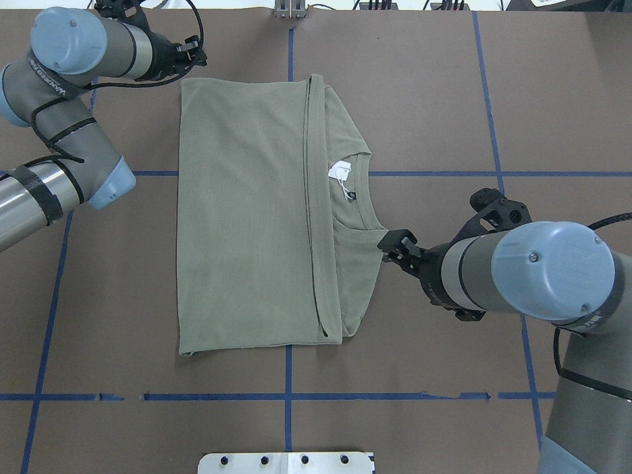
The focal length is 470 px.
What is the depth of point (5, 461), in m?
0.72
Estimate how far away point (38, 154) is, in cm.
90.7
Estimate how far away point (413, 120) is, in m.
0.94
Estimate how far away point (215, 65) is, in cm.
98.5
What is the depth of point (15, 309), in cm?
79.9
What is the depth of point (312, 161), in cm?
89.5
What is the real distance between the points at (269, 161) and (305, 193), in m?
0.10
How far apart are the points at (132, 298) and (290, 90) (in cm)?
49.6
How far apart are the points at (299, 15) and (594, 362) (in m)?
0.89
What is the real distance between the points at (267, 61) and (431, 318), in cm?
61.0
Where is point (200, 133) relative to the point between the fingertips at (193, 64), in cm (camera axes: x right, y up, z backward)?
0.3, -11.7, -4.4
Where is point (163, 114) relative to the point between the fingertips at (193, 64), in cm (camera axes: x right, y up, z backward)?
-7.8, -7.3, -7.6
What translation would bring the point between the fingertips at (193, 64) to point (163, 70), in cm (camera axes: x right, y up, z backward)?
-1.4, -5.9, 14.2
